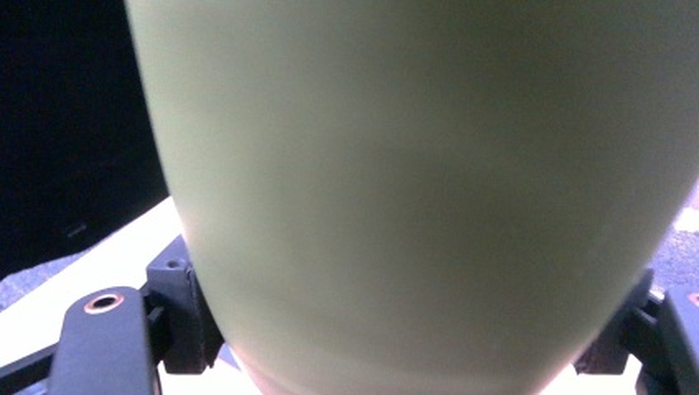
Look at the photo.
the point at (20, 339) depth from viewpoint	13.9 in
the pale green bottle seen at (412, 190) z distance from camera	1.6 in
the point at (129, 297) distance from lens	2.7 in
